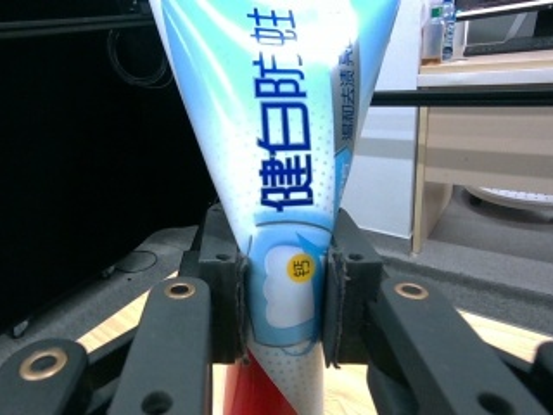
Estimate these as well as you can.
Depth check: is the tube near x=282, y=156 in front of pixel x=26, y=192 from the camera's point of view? Yes
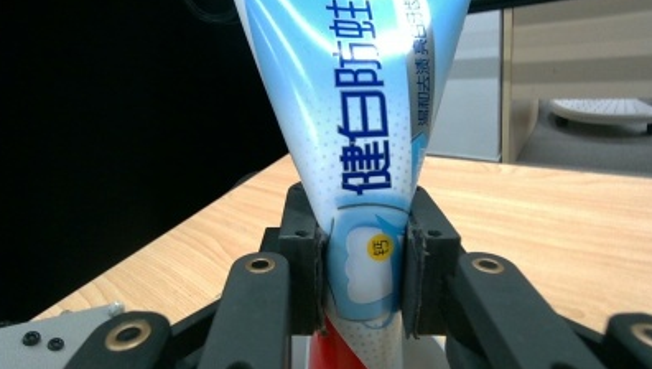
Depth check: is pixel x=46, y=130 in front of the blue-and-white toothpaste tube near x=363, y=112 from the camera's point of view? No
